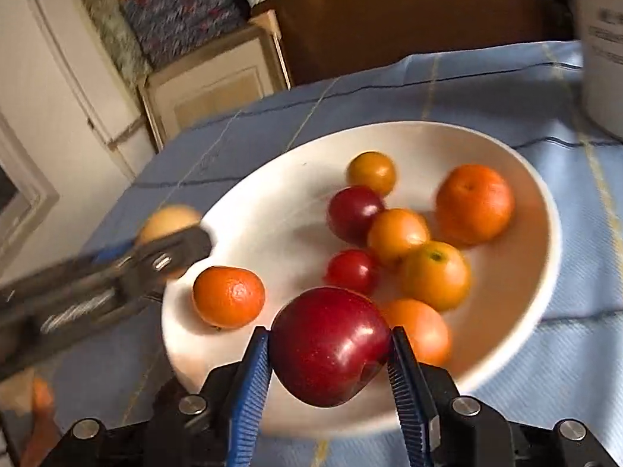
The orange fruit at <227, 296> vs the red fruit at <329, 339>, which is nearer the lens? the red fruit
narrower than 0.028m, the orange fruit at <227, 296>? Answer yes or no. no
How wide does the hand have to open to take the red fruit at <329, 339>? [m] ~0.039m
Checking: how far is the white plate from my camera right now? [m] ~0.299m
